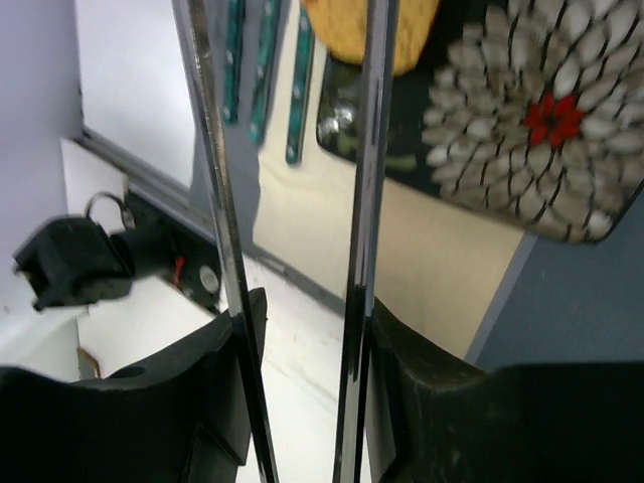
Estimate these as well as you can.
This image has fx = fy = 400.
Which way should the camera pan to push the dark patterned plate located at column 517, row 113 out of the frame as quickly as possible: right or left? left
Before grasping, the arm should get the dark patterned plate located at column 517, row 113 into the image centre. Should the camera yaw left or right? right
